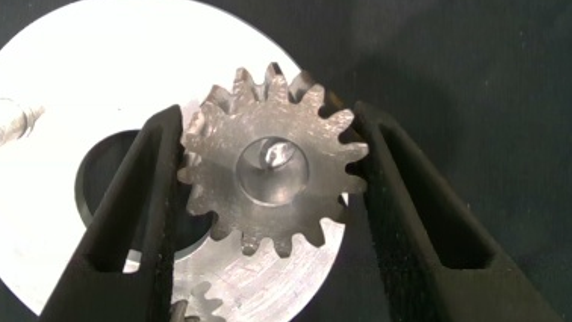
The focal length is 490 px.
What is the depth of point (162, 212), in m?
0.09
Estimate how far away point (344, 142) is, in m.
0.11
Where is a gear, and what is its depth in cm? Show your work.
Position in the image: (268, 157)
Edge pixels: (214, 237), (324, 91)
Size in the image = √((324 − 214)² + (237 − 91)²) = 183 px
Actual size ≈ 4.1 cm
Distance = focal length × actual size ÷ size in the image = 490 × 4.1 ÷ 183 = 11.0 cm
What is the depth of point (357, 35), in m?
0.15
